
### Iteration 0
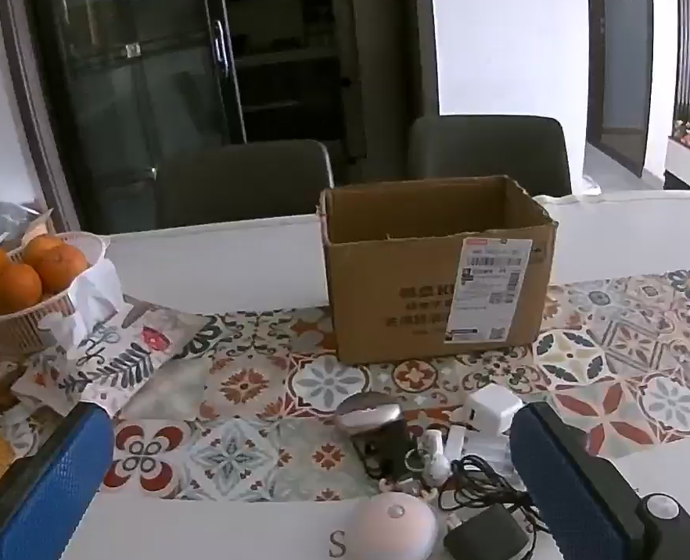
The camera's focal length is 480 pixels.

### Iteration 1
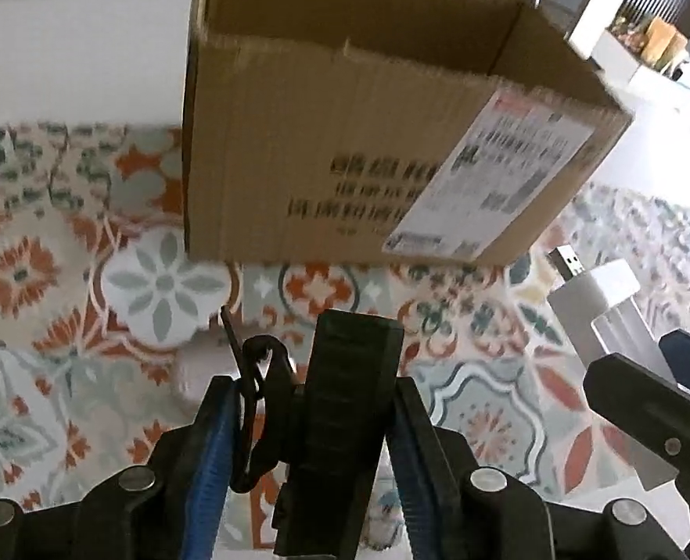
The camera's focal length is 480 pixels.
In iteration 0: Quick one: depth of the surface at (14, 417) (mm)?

Approximately 458 millimetres

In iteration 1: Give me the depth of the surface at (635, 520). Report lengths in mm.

Approximately 65 millimetres

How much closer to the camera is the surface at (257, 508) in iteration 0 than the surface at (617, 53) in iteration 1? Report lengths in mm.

1775 millimetres

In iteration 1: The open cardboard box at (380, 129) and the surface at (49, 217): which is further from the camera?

The surface at (49, 217)

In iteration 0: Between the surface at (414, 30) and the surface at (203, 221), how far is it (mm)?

Approximately 1078 millimetres

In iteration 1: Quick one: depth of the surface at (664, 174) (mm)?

Approximately 546 millimetres

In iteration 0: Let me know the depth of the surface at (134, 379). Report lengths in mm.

Approximately 487 millimetres

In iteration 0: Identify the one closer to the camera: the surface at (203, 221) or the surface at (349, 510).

The surface at (349, 510)

